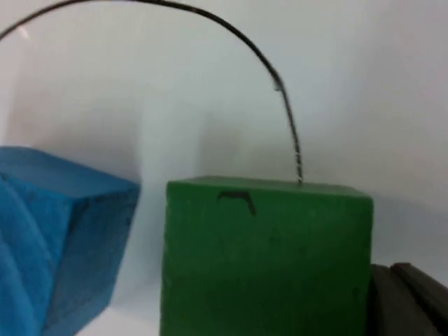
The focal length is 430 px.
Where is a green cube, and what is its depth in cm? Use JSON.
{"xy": [267, 258], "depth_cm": 9.8}
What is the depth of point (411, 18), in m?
0.145
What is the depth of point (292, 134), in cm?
15.2
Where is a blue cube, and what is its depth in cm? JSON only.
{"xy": [67, 211], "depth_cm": 11.3}
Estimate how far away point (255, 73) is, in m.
0.154
